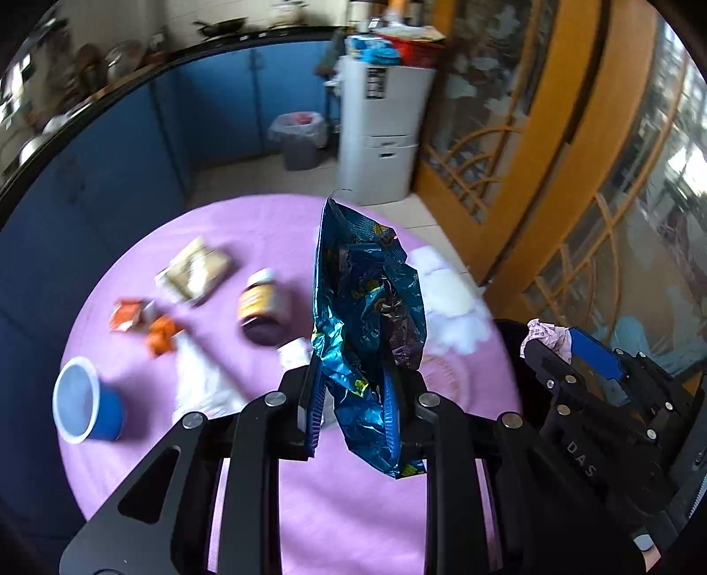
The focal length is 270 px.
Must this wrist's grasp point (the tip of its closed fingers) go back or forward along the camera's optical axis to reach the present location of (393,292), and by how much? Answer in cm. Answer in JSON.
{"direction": "back", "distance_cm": 1.9}

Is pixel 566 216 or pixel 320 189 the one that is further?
pixel 320 189

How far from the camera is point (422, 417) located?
7.2cm

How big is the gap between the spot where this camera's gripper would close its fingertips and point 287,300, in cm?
12.2

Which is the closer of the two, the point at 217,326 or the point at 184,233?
the point at 217,326

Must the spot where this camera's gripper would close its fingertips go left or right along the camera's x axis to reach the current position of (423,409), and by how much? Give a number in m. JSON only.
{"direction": "right", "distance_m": 0.021}

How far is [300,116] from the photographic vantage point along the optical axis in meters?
1.338

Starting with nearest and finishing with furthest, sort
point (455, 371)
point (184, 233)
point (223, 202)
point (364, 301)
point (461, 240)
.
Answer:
1. point (364, 301)
2. point (455, 371)
3. point (184, 233)
4. point (223, 202)
5. point (461, 240)

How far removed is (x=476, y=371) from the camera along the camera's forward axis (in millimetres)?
234

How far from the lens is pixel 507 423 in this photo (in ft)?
0.203

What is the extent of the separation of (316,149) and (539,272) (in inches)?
49.90

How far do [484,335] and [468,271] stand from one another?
0.896 metres

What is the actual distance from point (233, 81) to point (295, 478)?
5.427 feet

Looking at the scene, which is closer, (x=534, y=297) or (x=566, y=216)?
(x=566, y=216)

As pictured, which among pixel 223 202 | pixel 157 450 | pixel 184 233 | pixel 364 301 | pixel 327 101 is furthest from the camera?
pixel 327 101

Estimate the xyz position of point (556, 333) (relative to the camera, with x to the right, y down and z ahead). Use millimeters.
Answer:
(144, 35, 151)

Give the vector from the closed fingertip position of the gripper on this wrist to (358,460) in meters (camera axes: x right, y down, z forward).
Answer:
(0.004, 0.106, 0.055)

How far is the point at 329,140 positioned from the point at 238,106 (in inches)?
23.30

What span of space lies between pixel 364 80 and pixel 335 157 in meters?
0.789

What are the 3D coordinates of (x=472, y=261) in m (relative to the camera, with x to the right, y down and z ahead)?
(0.486, -0.093, 1.037)

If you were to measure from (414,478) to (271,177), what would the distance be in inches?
60.97

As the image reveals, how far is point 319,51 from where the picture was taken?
1075mm

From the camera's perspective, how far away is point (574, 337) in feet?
0.469

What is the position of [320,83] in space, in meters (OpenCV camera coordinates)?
(-0.185, -1.145, 1.240)

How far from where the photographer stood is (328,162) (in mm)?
1519

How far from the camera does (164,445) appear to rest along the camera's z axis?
50 mm

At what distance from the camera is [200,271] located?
265 mm
